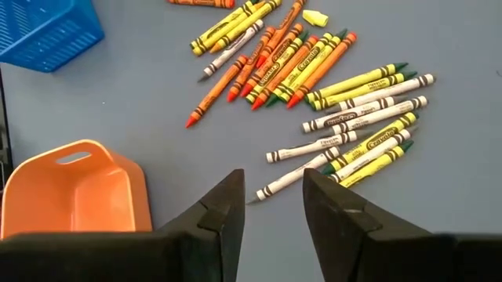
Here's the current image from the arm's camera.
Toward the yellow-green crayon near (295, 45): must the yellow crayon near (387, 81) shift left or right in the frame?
Left
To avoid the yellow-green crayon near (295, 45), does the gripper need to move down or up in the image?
Down
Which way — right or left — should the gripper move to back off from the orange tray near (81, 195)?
Right
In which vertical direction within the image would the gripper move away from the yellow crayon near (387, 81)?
Down
